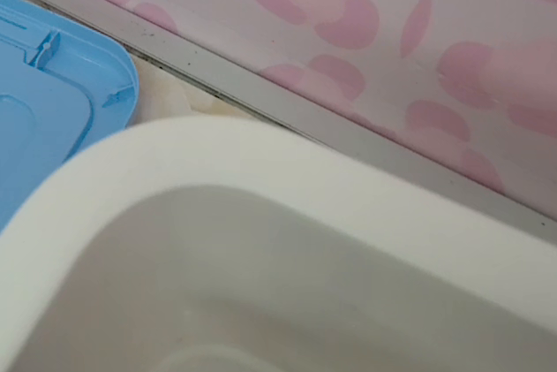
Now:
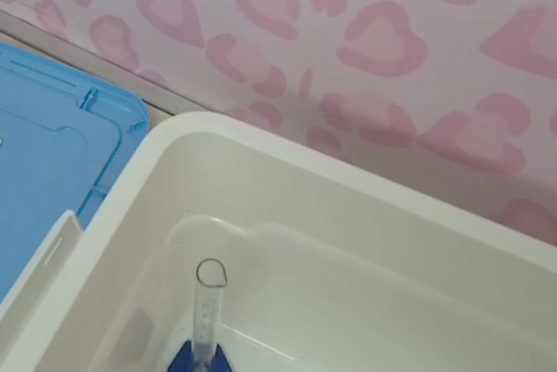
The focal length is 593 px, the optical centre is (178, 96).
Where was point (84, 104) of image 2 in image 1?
[36, 59]
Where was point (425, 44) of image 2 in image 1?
out of view
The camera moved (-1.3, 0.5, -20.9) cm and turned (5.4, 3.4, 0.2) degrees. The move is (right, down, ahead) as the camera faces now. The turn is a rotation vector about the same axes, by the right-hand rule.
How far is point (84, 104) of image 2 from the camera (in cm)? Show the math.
Match in image 1: (36, 59)
Lens distortion: small
Without the rotation = (36, 59) rotated by (-5.4, -3.4, -0.2) degrees = (-2, 115)
Shift in x = -2 - 84 = -86 px
Pixels from centre = -2 - 178 = -180 px
Depth = (focal length * move right - pixels from centre * move ahead) / shift = (593 * (-1.3) - (-180) * (-20.9)) / (-86) = (-770.9 - 3762) / (-86) = -4532.9 / (-86) = 52.7 cm
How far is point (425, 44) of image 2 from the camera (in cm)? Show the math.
Match in image 1: out of view, so can't triangulate
Estimated depth ≈ 40.4 cm
